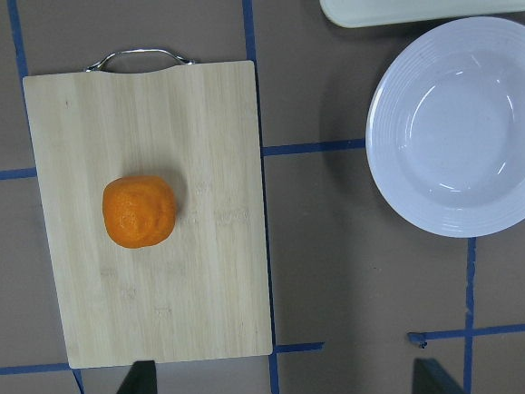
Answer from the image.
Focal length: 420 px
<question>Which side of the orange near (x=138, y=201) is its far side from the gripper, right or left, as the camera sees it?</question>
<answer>Left</answer>
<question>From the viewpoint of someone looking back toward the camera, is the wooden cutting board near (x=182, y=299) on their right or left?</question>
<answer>Right</answer>
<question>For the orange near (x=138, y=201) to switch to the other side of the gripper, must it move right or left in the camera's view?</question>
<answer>Right</answer>
